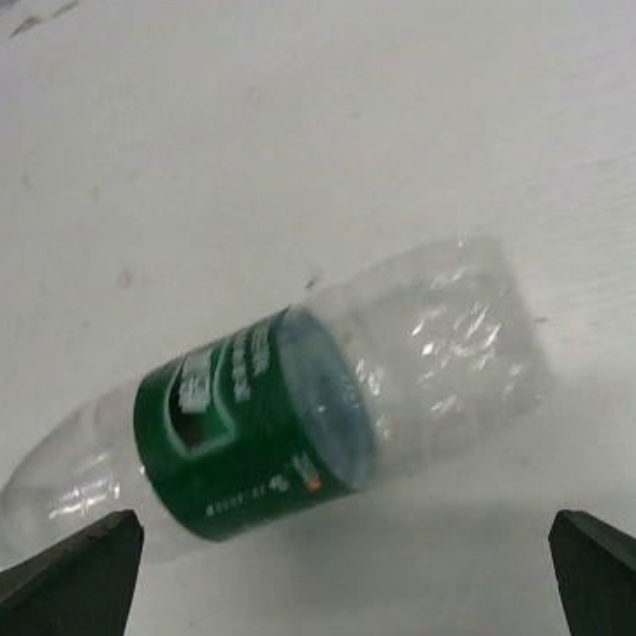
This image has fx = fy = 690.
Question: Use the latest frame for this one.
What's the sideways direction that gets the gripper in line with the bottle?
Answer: right

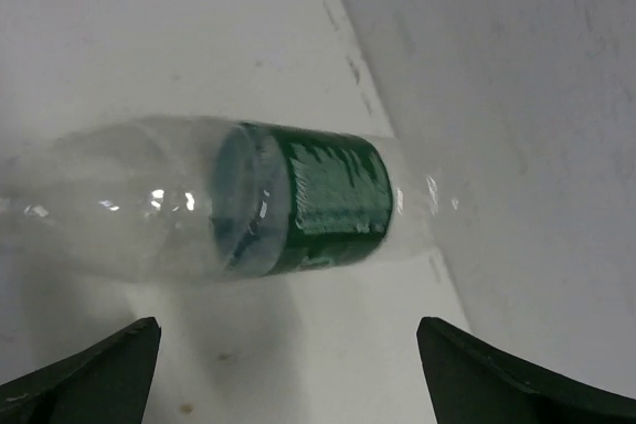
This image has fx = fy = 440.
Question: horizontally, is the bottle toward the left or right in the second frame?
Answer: left

